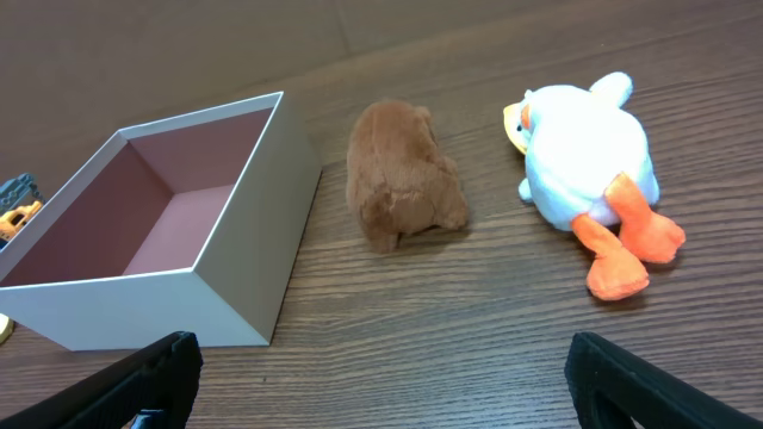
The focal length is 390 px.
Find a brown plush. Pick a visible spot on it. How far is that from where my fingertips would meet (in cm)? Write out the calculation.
Where the fingertips would meet: pixel (377, 355), depth ≈ 9.5 cm
Brown plush: pixel (403, 176), depth ≈ 25.7 cm
Forward = object depth − fingertip depth = 25.7 − 9.5 = 16.2 cm
Right of the fingertips ≈ 1.7 cm
Down from the fingertips ≈ -5.9 cm
Total distance = √(forward² + right² + down²) = √(16.2² + 1.7² + (-5.9)²) = 17.3 cm
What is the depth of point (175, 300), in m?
0.232
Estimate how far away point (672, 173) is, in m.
0.276
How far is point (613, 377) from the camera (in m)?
0.075
